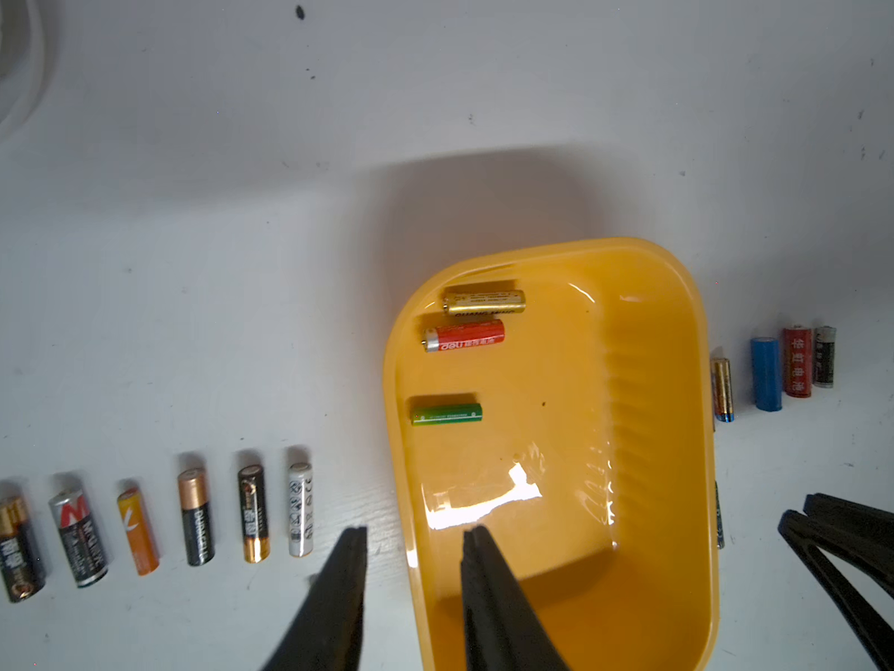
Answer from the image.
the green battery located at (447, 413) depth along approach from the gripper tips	12 cm
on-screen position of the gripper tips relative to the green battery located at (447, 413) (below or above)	below
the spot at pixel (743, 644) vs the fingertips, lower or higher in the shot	lower
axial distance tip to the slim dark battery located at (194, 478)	9 cm
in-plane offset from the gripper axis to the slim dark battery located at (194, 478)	left 12 cm / down 7 cm
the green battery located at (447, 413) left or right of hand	right
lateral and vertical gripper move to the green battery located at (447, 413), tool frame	right 2 cm / down 6 cm
